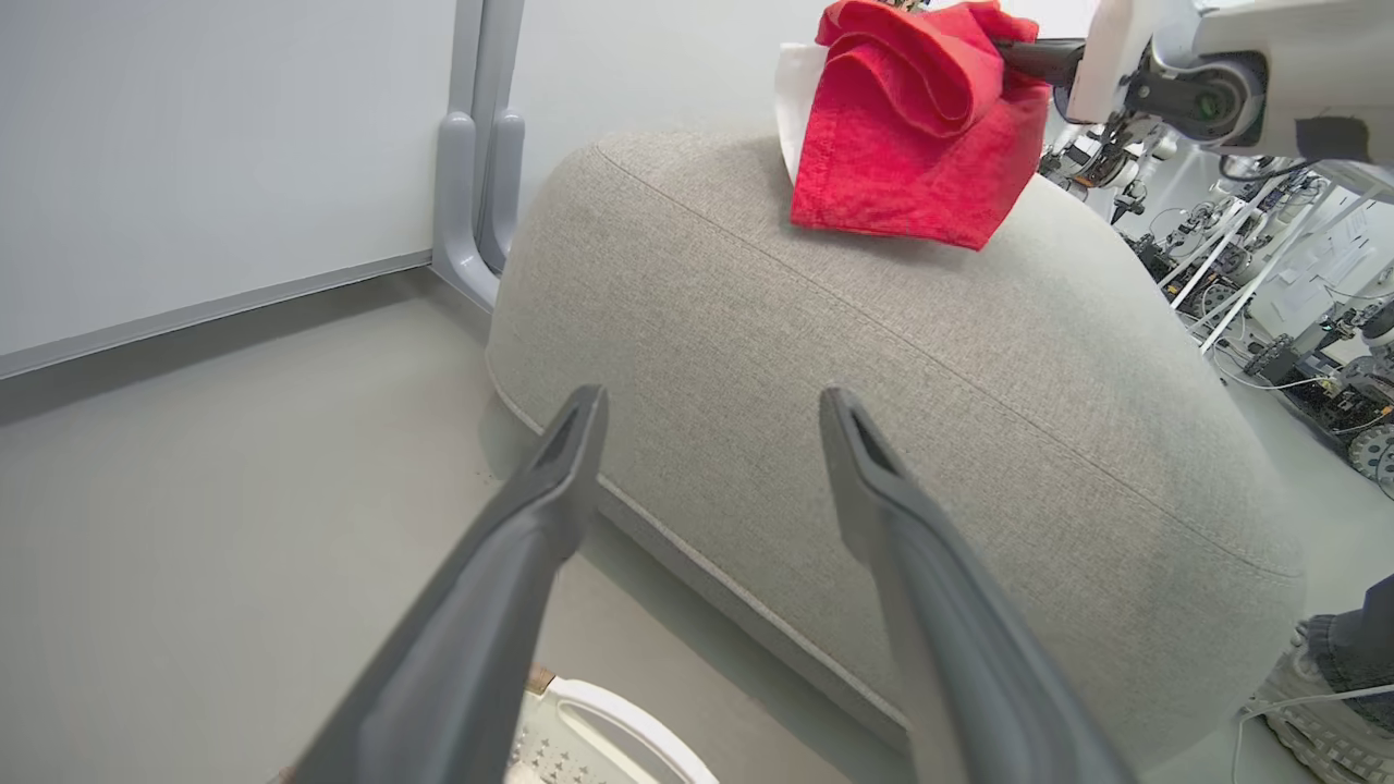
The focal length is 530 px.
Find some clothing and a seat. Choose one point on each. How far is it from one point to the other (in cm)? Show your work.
Clothing: at (904, 132), depth ≈ 29.5 cm
Seat: at (872, 382), depth ≈ 29.1 cm
Offset across the image ≈ 14.1 cm
Depth offset = 29.5 - 29.1 = 0.4 cm
Distance = √(offset across the image² + depth offset²) = √(14.1² + 0.4²) = 14.1 cm
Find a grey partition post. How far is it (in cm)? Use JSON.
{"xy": [479, 163], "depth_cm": 60.0}
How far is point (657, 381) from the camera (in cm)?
34.2
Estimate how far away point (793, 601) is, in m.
0.355
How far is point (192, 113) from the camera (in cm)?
36.0
